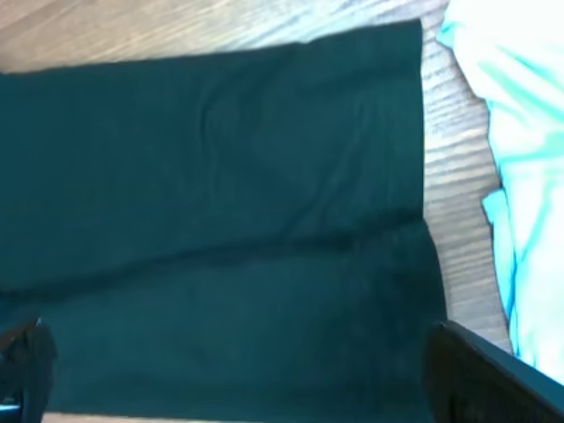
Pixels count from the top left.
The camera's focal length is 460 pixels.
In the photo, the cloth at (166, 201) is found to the left of the gripper.
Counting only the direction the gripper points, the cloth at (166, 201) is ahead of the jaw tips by 10.2 in.
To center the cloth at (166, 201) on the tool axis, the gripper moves 2.3 in left and 4.1 in down.
